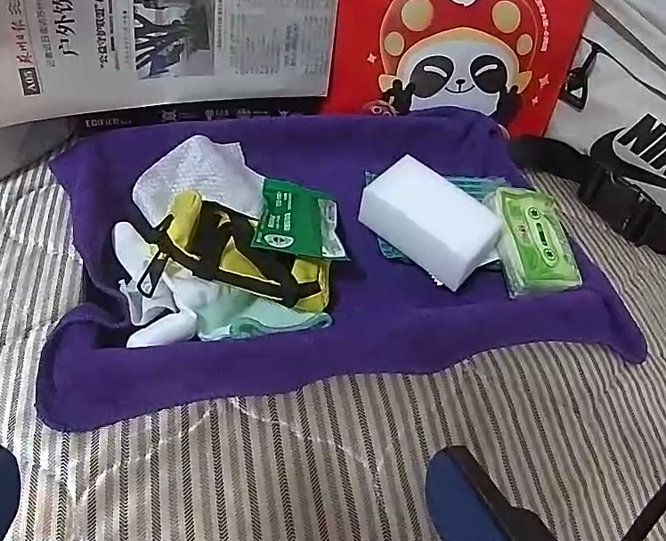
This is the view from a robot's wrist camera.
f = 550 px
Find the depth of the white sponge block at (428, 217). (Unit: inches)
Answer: 13 in.
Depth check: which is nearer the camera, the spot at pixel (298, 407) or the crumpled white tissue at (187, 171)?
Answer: The spot at pixel (298, 407) is nearer.
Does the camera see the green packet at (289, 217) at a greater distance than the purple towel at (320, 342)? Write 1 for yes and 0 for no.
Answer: 1
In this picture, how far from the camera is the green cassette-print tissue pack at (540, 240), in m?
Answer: Its depth is about 0.35 m.
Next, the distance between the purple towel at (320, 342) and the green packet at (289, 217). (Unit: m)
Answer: About 0.10 m apart.
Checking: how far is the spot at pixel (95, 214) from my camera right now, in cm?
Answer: The depth is 32 cm.
